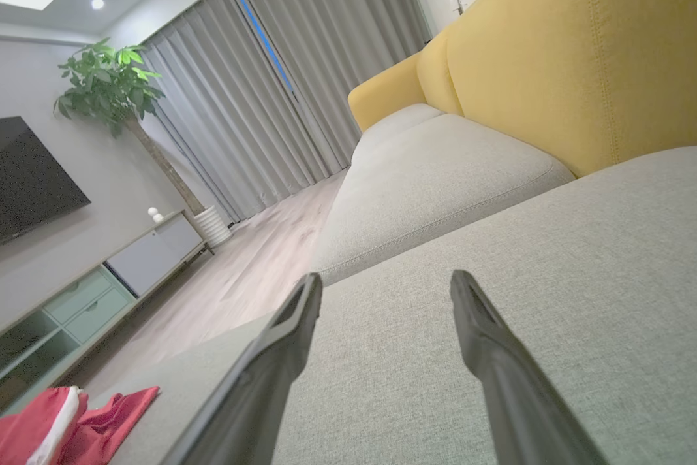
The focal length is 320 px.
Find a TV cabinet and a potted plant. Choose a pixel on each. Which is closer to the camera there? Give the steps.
TV cabinet: pixel (94, 283), depth ≈ 192.5 cm
Potted plant: pixel (109, 80), depth ≈ 251.2 cm
Depths: 192.5 < 251.2
Closer: TV cabinet
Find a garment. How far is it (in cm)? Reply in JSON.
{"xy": [54, 432], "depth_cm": 32.9}
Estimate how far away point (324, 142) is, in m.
3.535
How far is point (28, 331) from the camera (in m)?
1.672
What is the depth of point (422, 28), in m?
3.048
